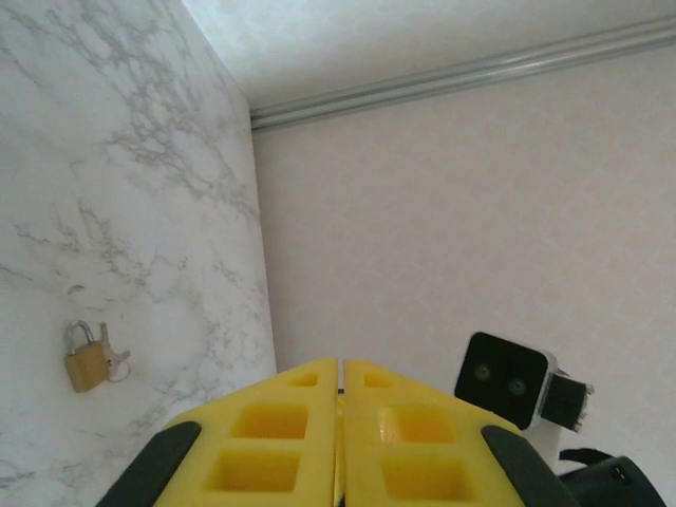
**The brass padlock at (85, 361) is less than 12 cm from camera, true?
a) No
b) Yes**
a) No

**Let me know the depth of the point at (226, 74).
a) 66 cm
b) 35 cm**
a) 66 cm

**Is the point at (634, 312) or the point at (385, 95) the nearer one?
a) the point at (385, 95)
b) the point at (634, 312)**
b) the point at (634, 312)

